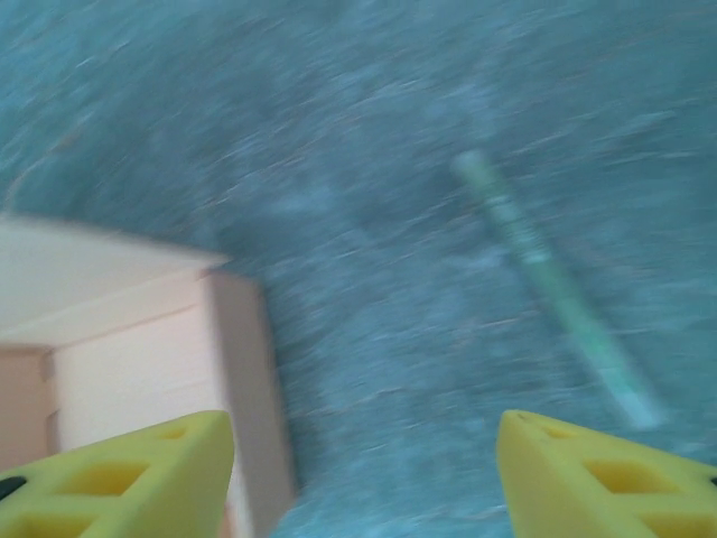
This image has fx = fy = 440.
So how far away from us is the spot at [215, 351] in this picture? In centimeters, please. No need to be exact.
It's about 17 cm away.
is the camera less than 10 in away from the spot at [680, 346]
Yes
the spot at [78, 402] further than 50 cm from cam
No
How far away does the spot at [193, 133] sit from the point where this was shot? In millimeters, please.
239 mm, roughly.
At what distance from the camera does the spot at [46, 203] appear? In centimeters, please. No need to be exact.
Roughly 27 cm.
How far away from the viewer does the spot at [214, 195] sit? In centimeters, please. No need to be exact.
Close to 23 cm.
